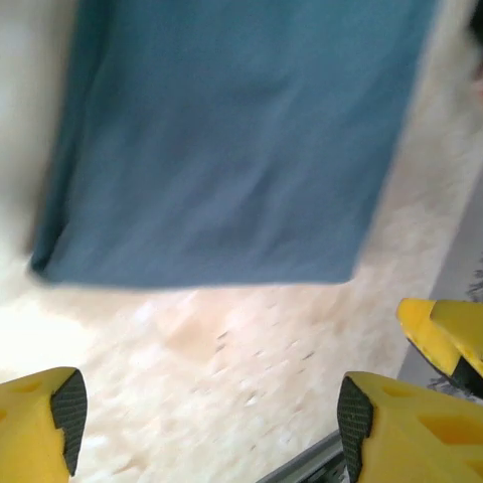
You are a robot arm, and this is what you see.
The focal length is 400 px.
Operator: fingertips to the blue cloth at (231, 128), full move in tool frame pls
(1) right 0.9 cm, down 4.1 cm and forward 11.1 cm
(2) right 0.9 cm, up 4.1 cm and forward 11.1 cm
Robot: (2)
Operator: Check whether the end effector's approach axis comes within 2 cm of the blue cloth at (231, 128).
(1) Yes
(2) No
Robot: (2)
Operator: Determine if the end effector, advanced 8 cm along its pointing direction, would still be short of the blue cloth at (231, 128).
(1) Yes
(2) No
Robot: (1)
